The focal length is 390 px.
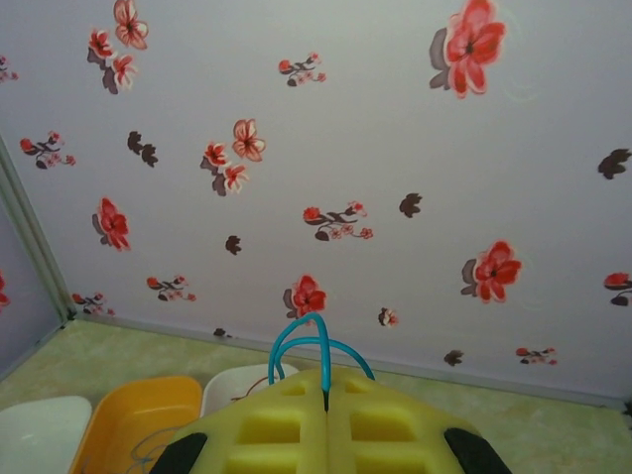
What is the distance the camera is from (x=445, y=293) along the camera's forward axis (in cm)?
65.9

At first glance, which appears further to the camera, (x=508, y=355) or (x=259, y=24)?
(x=508, y=355)

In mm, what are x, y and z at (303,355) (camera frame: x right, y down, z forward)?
(-26, 239, 779)

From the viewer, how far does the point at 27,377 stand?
743mm

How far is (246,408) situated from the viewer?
72mm

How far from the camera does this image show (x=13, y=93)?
690mm

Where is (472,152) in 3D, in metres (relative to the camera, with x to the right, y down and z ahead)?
(0.221, -0.120, 0.542)

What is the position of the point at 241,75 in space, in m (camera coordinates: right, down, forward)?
(-0.111, -0.240, 0.575)

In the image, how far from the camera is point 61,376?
74.3 centimetres

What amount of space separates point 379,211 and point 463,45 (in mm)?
259

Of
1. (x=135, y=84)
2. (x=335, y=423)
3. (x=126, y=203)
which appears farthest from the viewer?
(x=126, y=203)

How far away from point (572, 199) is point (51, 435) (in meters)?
0.89

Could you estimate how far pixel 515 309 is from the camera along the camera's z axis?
25.23 inches

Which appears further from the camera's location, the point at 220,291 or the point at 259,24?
the point at 220,291

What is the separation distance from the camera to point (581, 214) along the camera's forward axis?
0.54 meters

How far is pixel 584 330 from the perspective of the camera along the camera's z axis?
0.63 meters

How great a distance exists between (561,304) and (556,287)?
0.117 feet

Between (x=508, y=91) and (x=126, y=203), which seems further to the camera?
(x=126, y=203)

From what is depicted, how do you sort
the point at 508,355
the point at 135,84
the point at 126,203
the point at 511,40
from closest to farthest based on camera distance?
the point at 511,40
the point at 135,84
the point at 508,355
the point at 126,203

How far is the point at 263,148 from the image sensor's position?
0.62m

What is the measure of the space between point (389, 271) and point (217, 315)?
0.39 meters

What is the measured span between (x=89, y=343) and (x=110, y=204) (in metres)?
0.31

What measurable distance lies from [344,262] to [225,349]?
32.0cm
